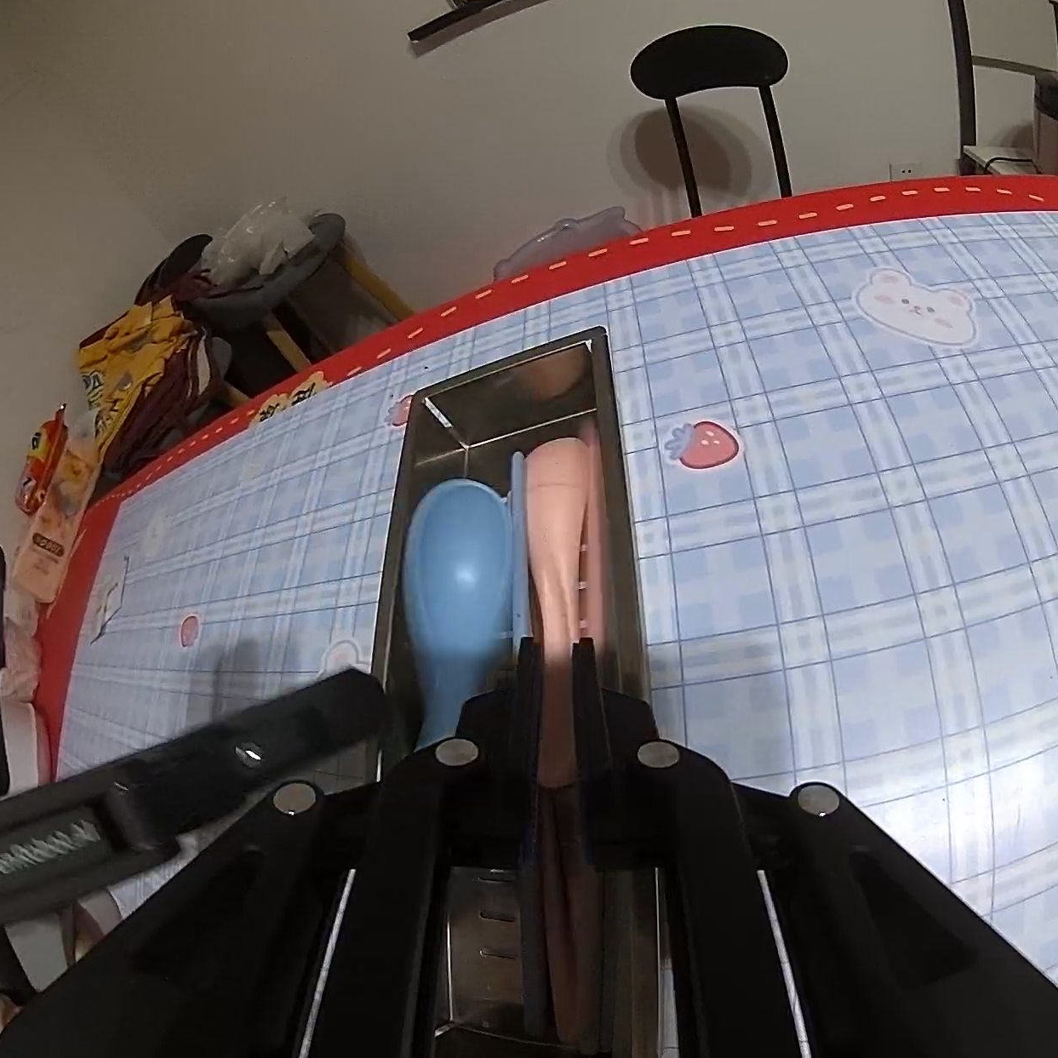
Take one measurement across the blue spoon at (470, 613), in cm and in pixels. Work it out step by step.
True span ≈ 3.2 cm
Endpoints: (405, 613), (510, 613)
Span in the image = 510 - 405 = 105 px
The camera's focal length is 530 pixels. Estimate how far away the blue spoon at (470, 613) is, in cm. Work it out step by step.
Distance = focal length * true span / span in the image = 530 * 3.2 / 105 = 16.2 cm
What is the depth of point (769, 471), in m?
0.192
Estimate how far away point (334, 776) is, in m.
0.201
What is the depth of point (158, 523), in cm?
41.1
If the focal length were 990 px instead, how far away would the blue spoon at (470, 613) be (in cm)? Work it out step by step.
Distance = focal length * true span / span in the image = 990 * 3.2 / 105 = 30.2 cm
